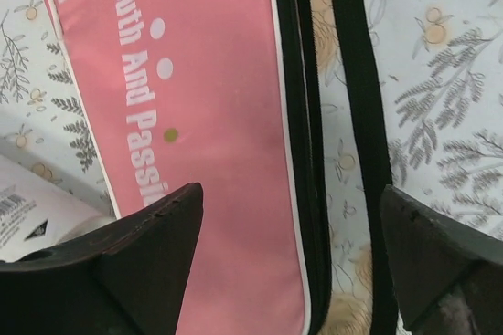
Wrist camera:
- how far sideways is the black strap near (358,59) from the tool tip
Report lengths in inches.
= 1.5 right
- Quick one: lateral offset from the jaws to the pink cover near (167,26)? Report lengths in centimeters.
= 7.0 left
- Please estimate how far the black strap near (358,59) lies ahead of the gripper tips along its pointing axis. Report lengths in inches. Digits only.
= 3.6
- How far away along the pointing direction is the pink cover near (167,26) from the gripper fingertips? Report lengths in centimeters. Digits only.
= 9.9
